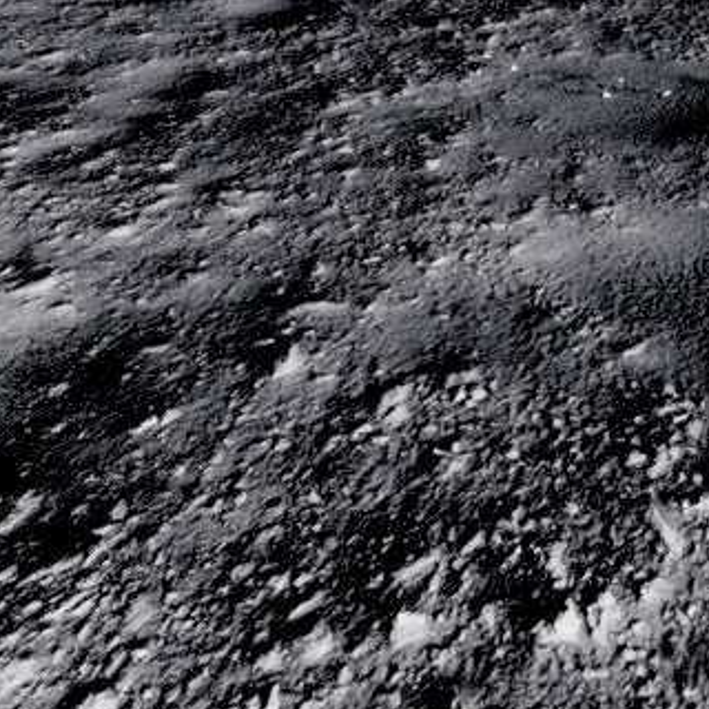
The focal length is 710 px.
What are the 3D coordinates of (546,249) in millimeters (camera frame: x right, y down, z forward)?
(672, -366, 2369)

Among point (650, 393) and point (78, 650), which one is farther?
point (650, 393)

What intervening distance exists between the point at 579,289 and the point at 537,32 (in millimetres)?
2820

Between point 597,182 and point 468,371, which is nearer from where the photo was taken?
point 468,371

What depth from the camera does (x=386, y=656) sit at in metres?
1.39

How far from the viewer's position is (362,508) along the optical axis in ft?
5.43

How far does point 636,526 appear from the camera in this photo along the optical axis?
1.51 meters

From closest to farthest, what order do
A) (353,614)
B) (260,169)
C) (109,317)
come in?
1. (353,614)
2. (109,317)
3. (260,169)

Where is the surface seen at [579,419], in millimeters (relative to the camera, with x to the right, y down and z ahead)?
(585, 168, 1765)

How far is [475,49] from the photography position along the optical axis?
13.4 ft

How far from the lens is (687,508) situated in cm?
152

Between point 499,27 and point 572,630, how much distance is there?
4073 millimetres

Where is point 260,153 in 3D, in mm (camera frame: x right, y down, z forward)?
(-392, -892, 3206)

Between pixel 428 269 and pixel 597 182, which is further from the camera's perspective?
pixel 597 182

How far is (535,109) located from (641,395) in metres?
2.00

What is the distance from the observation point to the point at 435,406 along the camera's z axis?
73.5 inches

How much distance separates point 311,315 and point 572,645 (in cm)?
125

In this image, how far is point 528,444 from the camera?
1.73 meters

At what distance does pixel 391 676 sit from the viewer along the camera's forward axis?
1.36 metres

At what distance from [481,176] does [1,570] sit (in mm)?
2074

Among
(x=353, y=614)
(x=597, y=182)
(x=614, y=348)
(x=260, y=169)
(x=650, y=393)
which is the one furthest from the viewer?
(x=260, y=169)

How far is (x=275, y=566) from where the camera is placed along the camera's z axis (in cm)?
158

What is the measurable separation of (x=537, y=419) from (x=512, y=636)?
582 mm
